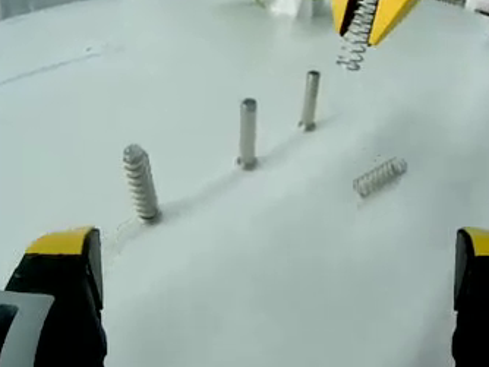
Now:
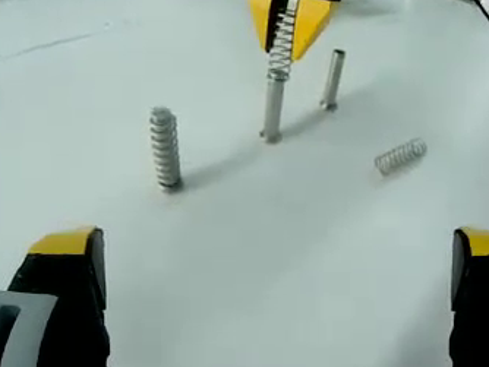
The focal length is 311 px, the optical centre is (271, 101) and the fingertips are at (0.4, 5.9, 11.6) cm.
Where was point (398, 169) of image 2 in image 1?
[378, 189]
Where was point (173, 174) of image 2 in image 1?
[150, 208]
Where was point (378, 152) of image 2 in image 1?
[356, 174]
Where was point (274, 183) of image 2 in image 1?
[251, 212]
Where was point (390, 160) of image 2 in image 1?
[368, 181]
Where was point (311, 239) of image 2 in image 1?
[289, 267]
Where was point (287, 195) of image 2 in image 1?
[265, 223]
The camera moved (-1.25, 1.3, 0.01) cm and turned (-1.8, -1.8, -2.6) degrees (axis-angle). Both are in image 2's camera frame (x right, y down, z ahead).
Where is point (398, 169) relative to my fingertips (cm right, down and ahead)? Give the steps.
Same point in image 1: (378, 189)
Lens distortion: too large to triangulate
Depth ≈ 23.1 cm
Right of the camera ≈ 10.2 cm
Down from the camera ≈ 5.5 cm
Offset = (right, down, depth) - fingertips = (10.2, 5.5, 23.1) - (0.4, 5.9, 11.6) = (9.8, -0.4, 11.5) cm
Between the fingers? no
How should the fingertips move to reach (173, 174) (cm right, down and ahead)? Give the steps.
Same point in image 1: (150, 208)
Lens distortion: too large to triangulate
Depth ≈ 18.6 cm
Right of the camera ≈ -6.2 cm
Down from the camera ≈ 4.7 cm
Offset = (right, down, depth) - fingertips = (-6.2, 4.7, 18.6) - (0.4, 5.9, 11.6) = (-6.6, -1.2, 7.0) cm
Between the fingers? no
